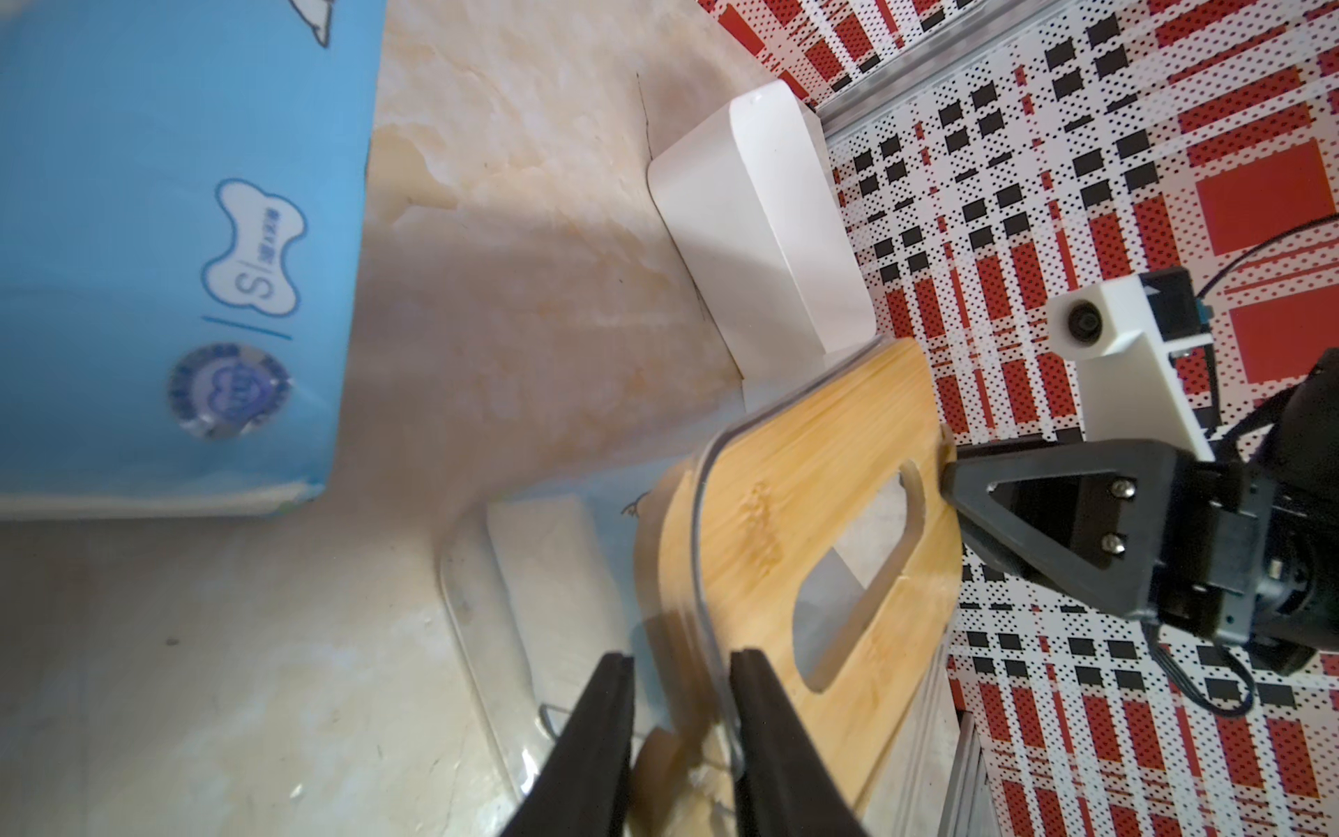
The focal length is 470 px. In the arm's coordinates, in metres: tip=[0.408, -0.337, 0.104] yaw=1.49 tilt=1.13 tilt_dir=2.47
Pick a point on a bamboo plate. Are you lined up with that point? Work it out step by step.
Bamboo plate: at (746, 513)
Where the gripper would land if lowered vertically: (461, 656)
Gap right in the picture ≈ 0.009 m
Gap up in the picture ≈ 0.031 m
Picture right, in the arm's axes = (cos(yaw), sin(yaw)) = (cos(1.49), sin(1.49)) = (0.081, 0.997)
Picture up, in the arm's axes = (-sin(yaw), cos(yaw)) = (-0.997, 0.081)
Move = gap right × picture right + gap up × picture up = 0.009 × (0.081, 0.997) + 0.031 × (-0.997, 0.081) = (-0.030, 0.011) m
Goal = tip + move = (0.408, -0.337) + (-0.030, 0.011) = (0.378, -0.326) m
Distance to move = √((-0.030)² + 0.011²) = 0.032 m
Lined up (within 0.02 m)? 0.032 ≥ 0.02, so no
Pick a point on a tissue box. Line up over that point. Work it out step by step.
Tissue box: at (188, 114)
Where the gripper would land if lowered vertically: (461, 656)
Gap right in the picture ≈ -0.092 m
Gap up in the picture ≈ 0.085 m
Picture right, in the arm's axes = (cos(yaw), sin(yaw)) = (cos(1.49), sin(1.49)) = (0.081, 0.997)
Picture up, in the arm's axes = (-sin(yaw), cos(yaw)) = (-0.997, 0.081)
Move = gap right × picture right + gap up × picture up = -0.092 × (0.081, 0.997) + 0.085 × (-0.997, 0.081) = (-0.092, -0.085) m
Goal = tip + move = (0.408, -0.337) + (-0.092, -0.085) = (0.316, -0.422) m
Distance to move = √((-0.092)² + (-0.085)²) = 0.125 m
Already lined up (within 0.02 m)? 0.125 ≥ 0.02, so no
